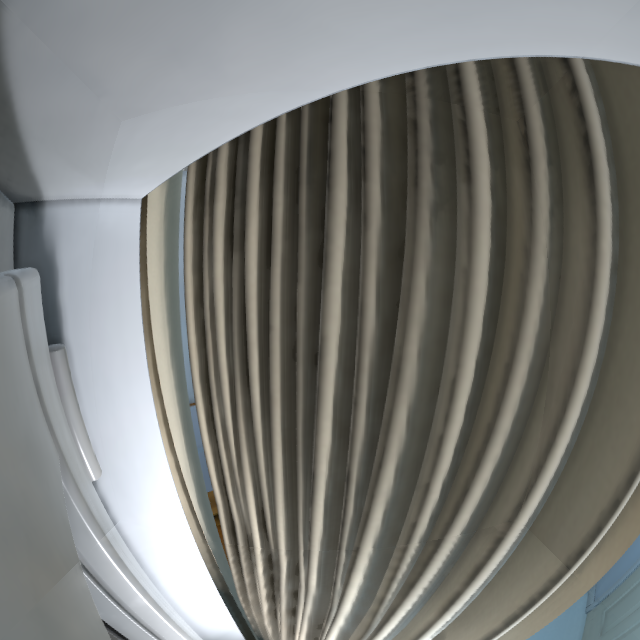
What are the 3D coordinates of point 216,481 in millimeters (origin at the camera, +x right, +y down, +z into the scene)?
(-104, 163, 253)

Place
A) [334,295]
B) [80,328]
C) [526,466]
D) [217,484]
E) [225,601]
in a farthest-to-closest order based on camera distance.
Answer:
[225,601], [217,484], [80,328], [334,295], [526,466]

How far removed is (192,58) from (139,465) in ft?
0.806

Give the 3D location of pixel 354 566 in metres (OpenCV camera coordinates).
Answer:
(0.020, 0.143, 0.127)

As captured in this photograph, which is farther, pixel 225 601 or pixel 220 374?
pixel 225 601

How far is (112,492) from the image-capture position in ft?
0.527

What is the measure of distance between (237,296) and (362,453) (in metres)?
0.106

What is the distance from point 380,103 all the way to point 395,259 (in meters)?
0.060

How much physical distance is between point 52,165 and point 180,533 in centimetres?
30.5

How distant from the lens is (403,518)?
0.121 m

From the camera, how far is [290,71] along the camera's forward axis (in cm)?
4.1

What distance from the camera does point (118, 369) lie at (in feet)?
0.533

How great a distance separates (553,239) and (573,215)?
0.40 inches

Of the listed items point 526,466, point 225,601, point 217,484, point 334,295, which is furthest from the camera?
point 225,601

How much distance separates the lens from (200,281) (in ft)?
0.685

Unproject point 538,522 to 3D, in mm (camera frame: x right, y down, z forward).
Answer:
(103, 95, 87)

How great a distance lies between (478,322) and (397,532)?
0.121 m

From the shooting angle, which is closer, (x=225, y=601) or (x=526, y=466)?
(x=526, y=466)

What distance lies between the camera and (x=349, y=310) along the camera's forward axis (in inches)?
4.52

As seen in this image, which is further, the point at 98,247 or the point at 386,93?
the point at 98,247

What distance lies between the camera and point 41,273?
0.114 meters

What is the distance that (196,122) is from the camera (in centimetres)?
6.1

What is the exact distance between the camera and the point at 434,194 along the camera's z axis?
8.1cm
